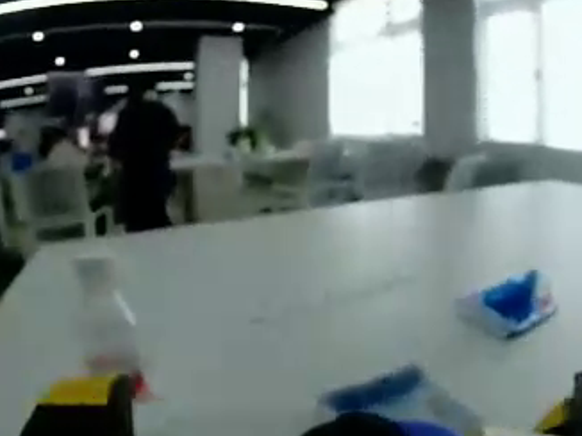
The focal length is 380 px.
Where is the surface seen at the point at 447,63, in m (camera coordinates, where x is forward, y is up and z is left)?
(2.863, 1.339, -1.301)

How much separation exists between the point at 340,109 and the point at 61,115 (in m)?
3.204

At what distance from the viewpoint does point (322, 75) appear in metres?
4.854

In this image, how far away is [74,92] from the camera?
271.9 centimetres

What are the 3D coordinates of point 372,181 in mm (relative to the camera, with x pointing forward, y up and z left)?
(2832, 280, -614)

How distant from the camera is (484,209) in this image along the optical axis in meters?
1.108

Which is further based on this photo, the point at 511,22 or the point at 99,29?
the point at 99,29

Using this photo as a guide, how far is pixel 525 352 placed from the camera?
0.363 metres

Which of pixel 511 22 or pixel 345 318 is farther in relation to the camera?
pixel 511 22

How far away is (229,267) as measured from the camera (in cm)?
71.8

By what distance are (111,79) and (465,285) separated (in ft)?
22.943

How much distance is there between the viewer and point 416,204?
1.221 meters

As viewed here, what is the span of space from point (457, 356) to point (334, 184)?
2542 millimetres

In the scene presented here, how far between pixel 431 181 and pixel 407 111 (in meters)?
1.175

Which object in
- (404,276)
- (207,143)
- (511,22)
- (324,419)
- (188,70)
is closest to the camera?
(324,419)

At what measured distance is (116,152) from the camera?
2406 millimetres

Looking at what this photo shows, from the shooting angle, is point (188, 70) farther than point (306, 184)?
Yes

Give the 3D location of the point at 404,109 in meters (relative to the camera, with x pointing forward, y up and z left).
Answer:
(3.520, 1.074, -1.097)

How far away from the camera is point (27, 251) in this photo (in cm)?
222.9

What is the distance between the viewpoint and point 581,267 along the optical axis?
57.7cm

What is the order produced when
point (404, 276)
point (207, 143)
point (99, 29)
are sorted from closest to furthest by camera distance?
1. point (404, 276)
2. point (99, 29)
3. point (207, 143)

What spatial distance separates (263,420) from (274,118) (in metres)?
6.355

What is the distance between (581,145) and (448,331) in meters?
2.316
